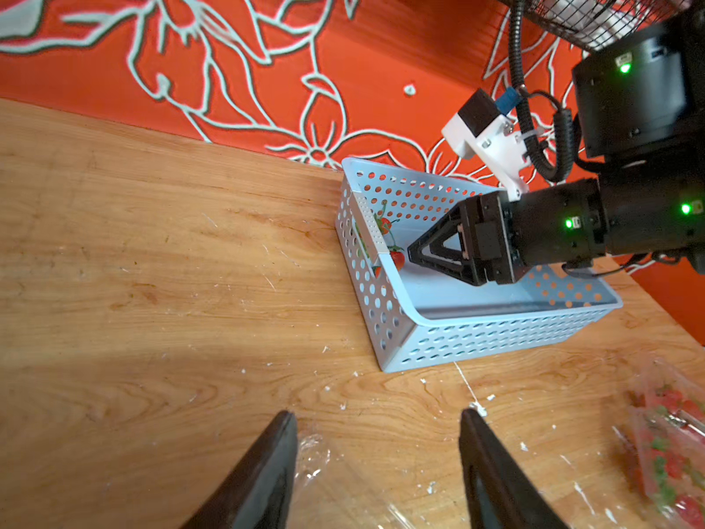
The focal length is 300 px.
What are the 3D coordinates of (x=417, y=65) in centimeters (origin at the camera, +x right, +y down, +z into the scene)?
(9.9, -27.7, 42.5)

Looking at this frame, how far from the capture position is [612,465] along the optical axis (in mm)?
261

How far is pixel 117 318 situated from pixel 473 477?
9.77 inches

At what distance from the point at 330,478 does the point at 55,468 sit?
144mm

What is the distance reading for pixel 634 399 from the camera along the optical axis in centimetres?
32.8

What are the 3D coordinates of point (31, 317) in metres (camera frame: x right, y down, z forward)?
(-0.206, 0.031, 0.212)

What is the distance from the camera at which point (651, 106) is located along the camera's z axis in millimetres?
146

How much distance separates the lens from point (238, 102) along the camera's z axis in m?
0.41

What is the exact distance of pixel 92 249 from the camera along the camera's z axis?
258 millimetres

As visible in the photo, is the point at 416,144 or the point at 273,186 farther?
the point at 416,144

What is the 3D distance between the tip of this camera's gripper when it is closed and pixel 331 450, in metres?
0.13

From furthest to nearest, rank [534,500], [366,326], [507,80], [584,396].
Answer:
[507,80] → [584,396] → [366,326] → [534,500]

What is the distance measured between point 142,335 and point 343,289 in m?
0.17

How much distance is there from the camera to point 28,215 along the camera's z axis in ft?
0.86

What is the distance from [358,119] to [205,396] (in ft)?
1.32

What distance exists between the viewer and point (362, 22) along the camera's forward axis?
1.248 feet

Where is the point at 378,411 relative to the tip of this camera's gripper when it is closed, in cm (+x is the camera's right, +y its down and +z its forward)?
(1.3, 6.0, 13.8)

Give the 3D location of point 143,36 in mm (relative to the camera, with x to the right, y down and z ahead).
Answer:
(-237, -245, 354)

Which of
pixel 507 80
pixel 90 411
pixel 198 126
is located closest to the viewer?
pixel 90 411

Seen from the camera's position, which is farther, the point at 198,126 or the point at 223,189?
the point at 198,126

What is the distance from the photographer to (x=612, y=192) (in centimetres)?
17.4

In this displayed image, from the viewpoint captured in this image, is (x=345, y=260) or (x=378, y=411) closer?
(x=378, y=411)

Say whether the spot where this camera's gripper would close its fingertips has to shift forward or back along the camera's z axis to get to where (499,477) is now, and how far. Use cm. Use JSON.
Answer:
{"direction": "back", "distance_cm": 3.1}

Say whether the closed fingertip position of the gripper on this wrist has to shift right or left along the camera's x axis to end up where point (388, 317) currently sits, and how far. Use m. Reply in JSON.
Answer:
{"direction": "right", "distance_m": 0.021}

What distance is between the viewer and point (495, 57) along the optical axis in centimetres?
43.4

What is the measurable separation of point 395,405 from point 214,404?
0.13 m
